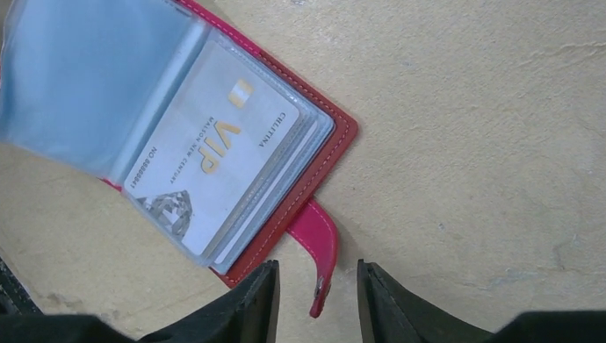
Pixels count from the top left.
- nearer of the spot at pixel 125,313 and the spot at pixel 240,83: spot at pixel 240,83
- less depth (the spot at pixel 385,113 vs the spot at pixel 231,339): spot at pixel 231,339
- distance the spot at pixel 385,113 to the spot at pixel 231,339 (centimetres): 11.7
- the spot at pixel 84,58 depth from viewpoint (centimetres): 17.8
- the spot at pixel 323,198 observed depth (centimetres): 17.8
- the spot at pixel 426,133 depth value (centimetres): 16.1
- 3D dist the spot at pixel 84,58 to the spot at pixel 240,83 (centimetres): 7.3
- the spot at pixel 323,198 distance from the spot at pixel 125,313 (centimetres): 13.8
